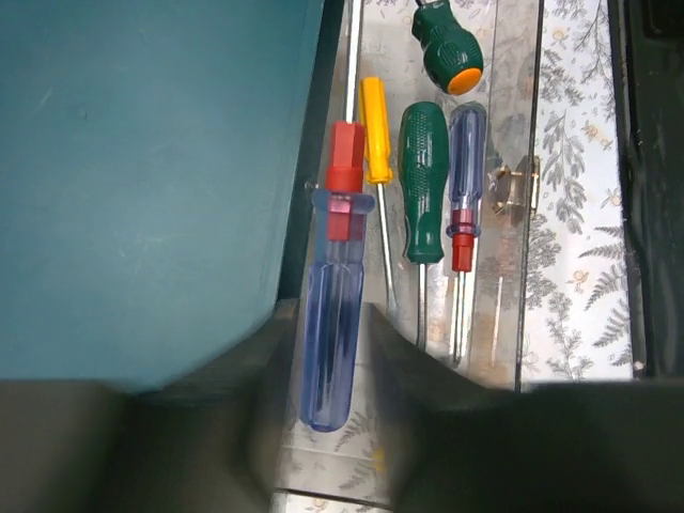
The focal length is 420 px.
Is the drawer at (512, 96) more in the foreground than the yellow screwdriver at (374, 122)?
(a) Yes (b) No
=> b
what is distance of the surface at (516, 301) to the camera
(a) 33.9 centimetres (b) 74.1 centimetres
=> a
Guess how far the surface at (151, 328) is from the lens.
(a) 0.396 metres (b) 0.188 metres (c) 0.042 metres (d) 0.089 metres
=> b
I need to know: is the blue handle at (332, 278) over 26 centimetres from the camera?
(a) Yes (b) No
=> b
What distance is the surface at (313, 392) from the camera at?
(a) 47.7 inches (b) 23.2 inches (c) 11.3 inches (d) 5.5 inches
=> d
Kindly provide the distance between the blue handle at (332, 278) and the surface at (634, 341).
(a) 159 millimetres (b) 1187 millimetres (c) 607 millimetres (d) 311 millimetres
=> d
